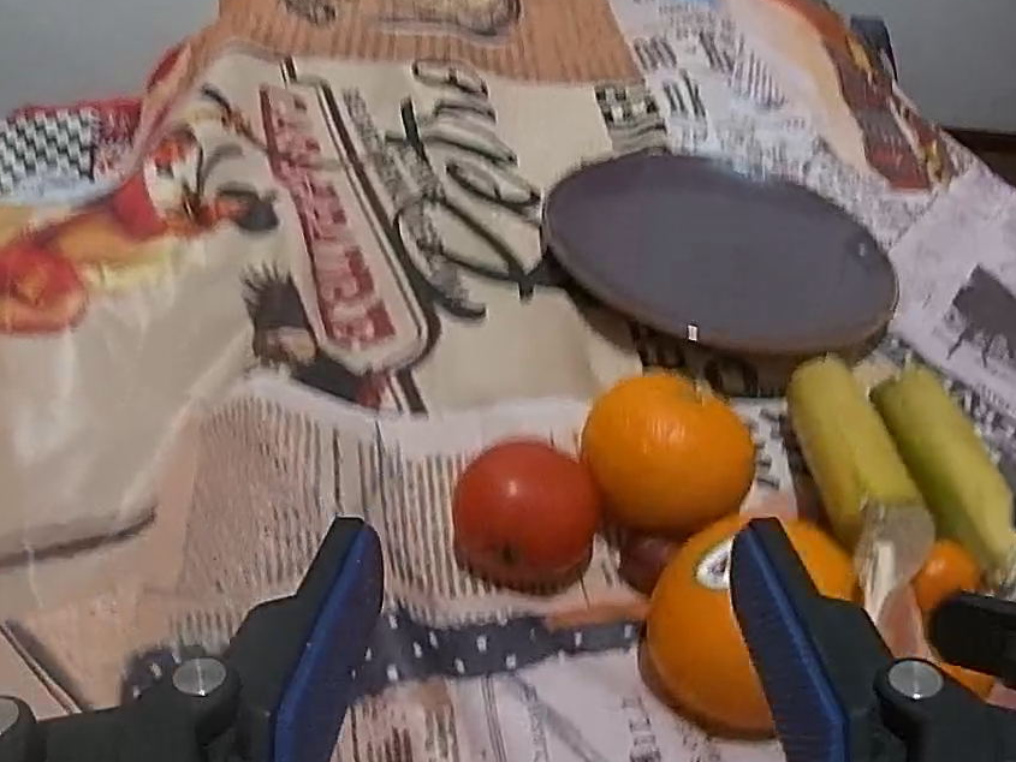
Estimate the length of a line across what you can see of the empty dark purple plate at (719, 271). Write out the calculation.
True span ≈ 19.2 cm
Opposite edges: (543, 206), (894, 304)
Span in the image = √((894 - 543)² + (304 - 206)²) = 364 px
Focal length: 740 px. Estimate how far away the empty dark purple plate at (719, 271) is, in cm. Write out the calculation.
Depth = focal length · true span / span in the image = 740 · 19.2 / 364 = 39.0 cm
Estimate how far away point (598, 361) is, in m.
0.330
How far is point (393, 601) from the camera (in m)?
0.215
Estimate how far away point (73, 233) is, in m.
0.298
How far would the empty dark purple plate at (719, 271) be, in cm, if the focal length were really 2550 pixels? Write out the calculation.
Depth = focal length · true span / span in the image = 2550 · 19.2 / 364 = 134.5 cm
